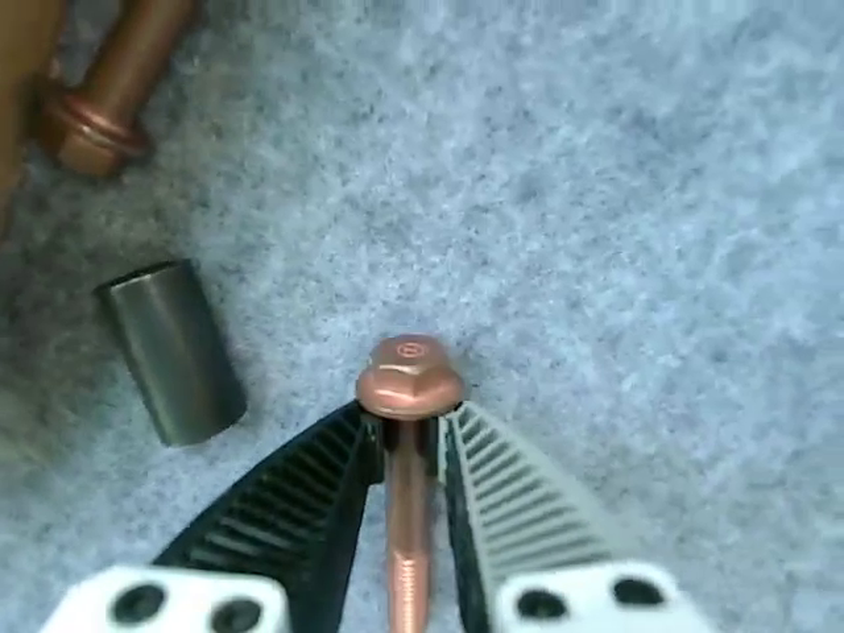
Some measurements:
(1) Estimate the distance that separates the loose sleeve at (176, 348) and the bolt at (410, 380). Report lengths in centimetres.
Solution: 4.1 cm.
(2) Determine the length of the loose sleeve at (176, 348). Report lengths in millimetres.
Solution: 33 mm.
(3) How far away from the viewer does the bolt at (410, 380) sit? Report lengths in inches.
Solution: 4.2 in.
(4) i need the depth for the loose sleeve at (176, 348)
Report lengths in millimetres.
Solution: 105 mm.
